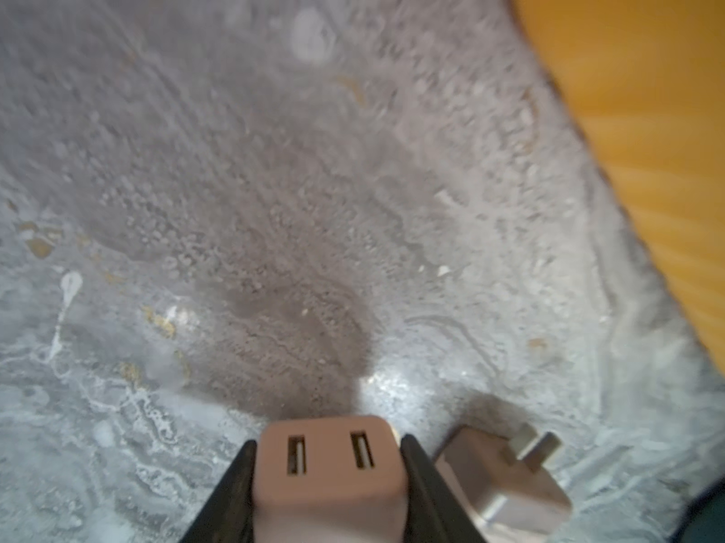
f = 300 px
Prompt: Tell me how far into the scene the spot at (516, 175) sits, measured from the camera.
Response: 9.4 cm

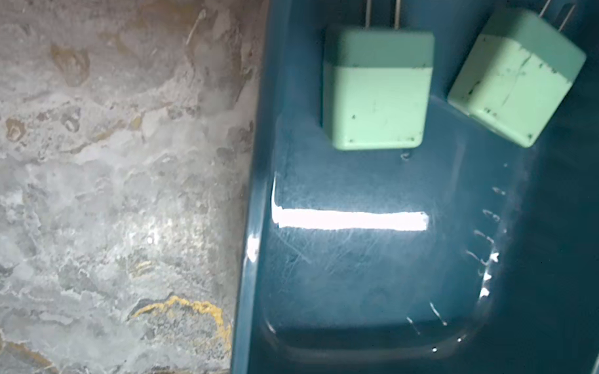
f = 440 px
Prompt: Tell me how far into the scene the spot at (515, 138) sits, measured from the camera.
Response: 19.0 cm

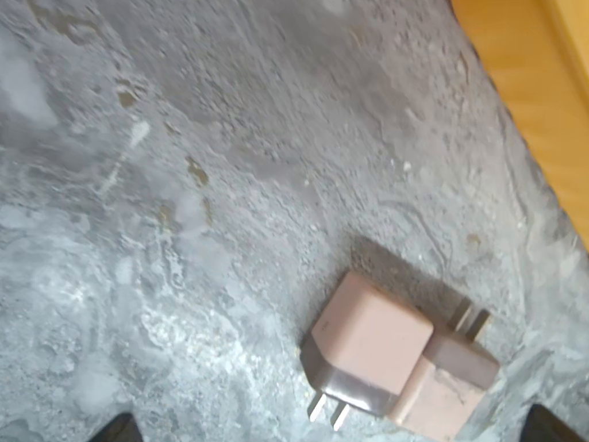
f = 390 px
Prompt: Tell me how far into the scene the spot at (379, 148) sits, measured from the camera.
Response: 16.0 cm

